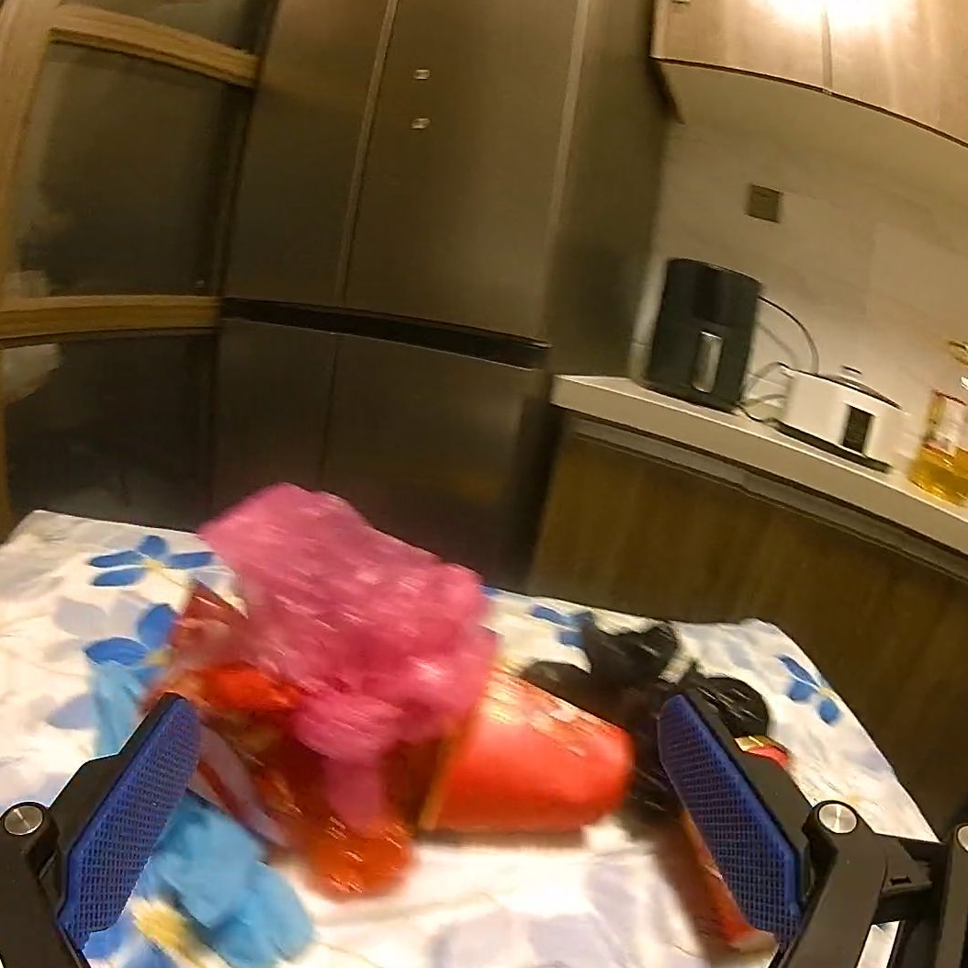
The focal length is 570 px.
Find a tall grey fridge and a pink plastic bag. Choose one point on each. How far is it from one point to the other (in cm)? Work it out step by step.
Tall grey fridge: at (444, 212), depth ≈ 77.0 cm
Pink plastic bag: at (363, 618), depth ≈ 18.8 cm
Offset in the image plane ≈ 54.1 cm
Depth offset = 77.0 - 18.8 = 58.2 cm
Total distance = sqrt(offset in the image plane^2 + depth offset^2) = sqrt(54.1^2 + 58.2^2) = 79.5 cm
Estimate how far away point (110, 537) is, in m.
0.44
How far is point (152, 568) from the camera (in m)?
0.41
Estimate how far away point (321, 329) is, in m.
0.96
